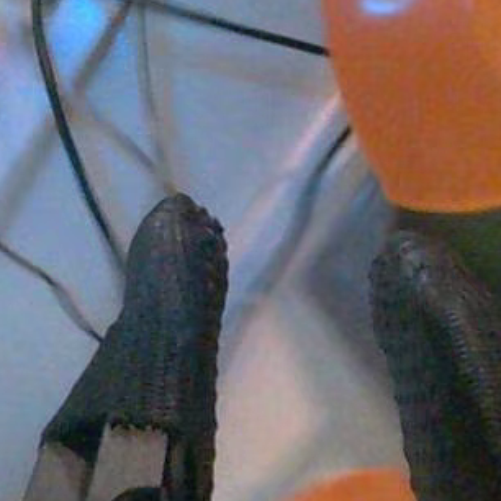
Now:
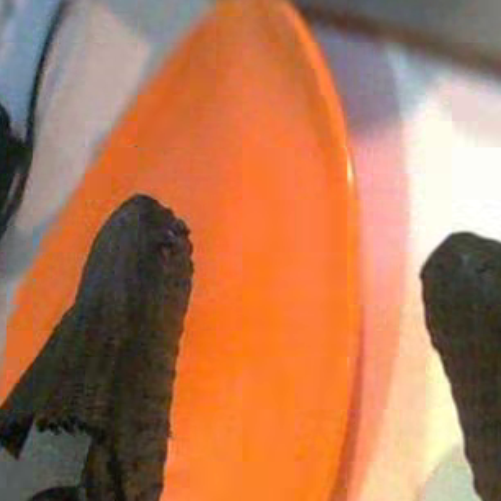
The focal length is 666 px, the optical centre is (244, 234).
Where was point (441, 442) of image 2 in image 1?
out of view
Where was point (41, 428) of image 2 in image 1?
on the gripper
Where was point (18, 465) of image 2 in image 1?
on the gripper
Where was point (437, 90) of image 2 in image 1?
out of view
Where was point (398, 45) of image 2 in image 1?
out of view
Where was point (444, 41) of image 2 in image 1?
out of view
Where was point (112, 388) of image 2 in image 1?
on the gripper
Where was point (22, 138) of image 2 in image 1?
hidden
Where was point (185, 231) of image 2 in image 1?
on the gripper
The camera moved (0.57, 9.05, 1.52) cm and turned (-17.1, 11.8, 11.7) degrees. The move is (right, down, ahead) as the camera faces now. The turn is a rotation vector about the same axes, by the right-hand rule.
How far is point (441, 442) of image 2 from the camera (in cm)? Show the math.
In image 1: out of view, so can't triangulate
Depth ≈ 13.5 cm
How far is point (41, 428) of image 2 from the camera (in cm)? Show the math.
In image 1: it moves with the camera, so can't triangulate
Depth ≈ 6.5 cm
